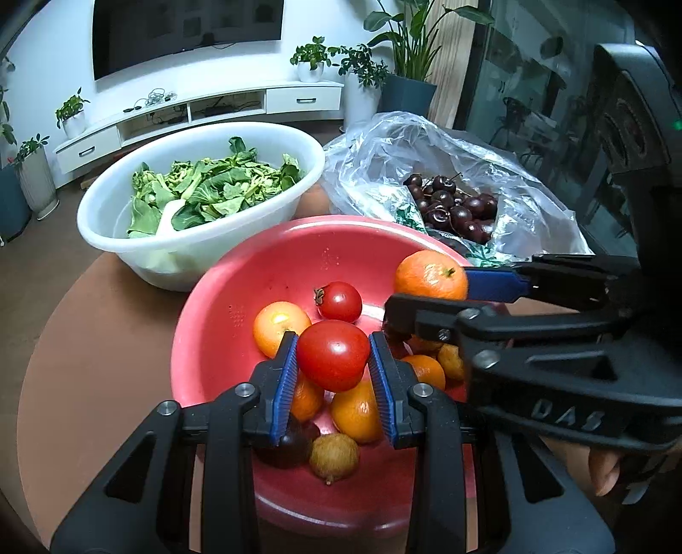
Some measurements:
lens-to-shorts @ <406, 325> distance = no shorts in this image
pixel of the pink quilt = not in this picture
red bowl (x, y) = <213, 341>
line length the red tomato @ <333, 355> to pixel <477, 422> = 2.5 inches
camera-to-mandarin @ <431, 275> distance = 5.0 inches
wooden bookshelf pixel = not in view
